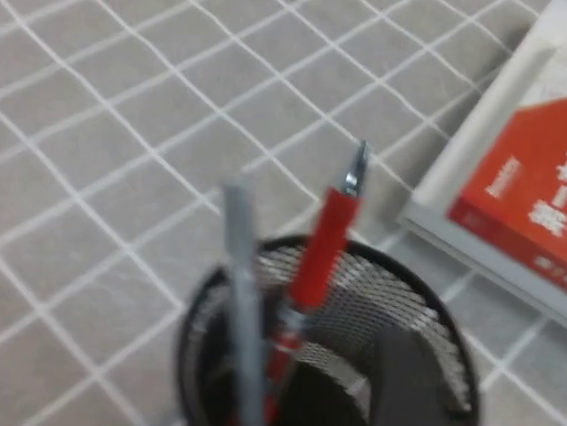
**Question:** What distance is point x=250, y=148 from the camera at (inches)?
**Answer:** 14.3

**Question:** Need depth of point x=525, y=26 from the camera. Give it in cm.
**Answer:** 46.1

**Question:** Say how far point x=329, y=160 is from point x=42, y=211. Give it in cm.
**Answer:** 15.3

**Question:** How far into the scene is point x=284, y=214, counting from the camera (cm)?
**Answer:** 34.4

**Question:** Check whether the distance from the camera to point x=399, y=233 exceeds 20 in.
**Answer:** no

